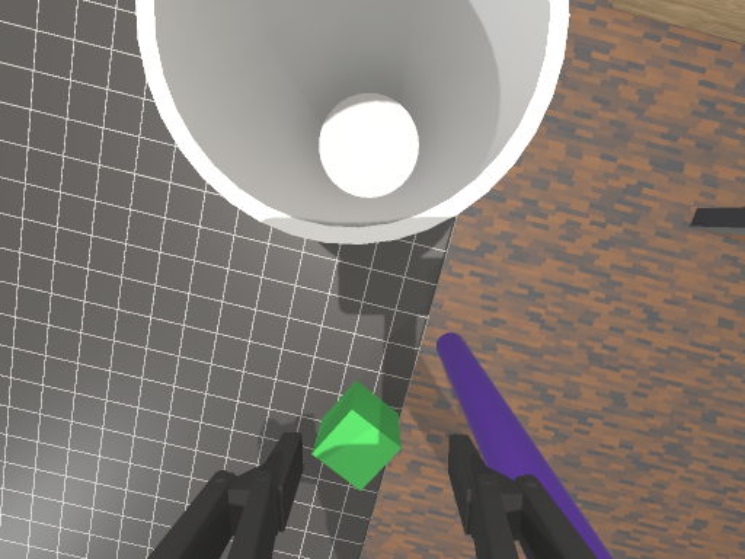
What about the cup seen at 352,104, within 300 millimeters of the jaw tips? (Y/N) Y
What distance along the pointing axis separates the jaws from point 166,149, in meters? Close to 0.023 meters.
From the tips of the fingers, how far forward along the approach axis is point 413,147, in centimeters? 1.9 centimeters in the pointing direction.
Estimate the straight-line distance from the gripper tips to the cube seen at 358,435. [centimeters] Looks like 1.2 centimeters.
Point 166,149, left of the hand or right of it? Left for point 166,149.
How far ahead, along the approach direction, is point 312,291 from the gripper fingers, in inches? About 0.9 inches, forward only.
